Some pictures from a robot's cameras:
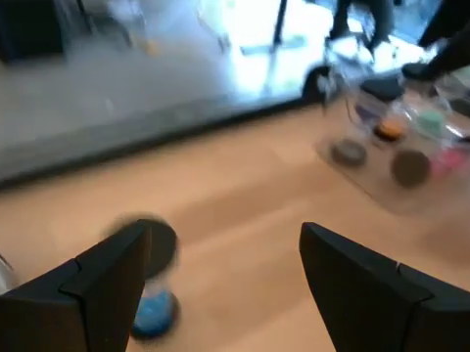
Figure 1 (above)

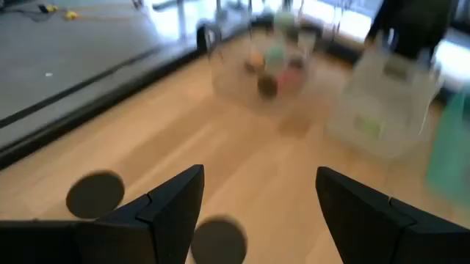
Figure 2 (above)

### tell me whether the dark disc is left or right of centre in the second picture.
Left.

